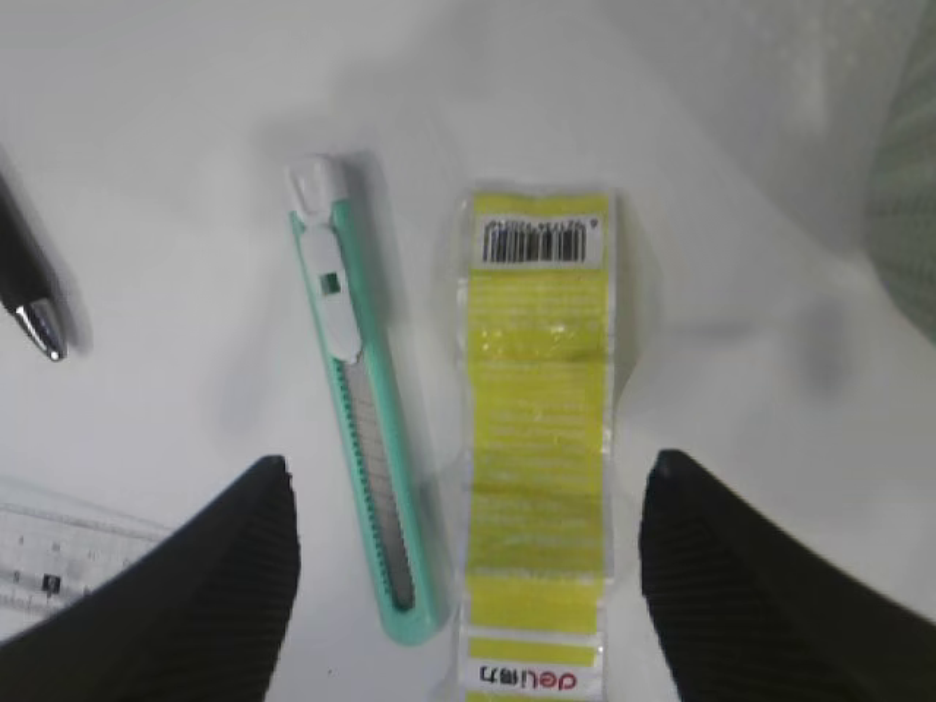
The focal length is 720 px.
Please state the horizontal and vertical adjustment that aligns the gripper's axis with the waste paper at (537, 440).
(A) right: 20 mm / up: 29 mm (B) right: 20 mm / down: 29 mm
B
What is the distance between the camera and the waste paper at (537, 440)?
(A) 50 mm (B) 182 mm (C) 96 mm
B
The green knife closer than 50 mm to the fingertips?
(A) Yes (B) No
B
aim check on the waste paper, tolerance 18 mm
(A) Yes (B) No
B
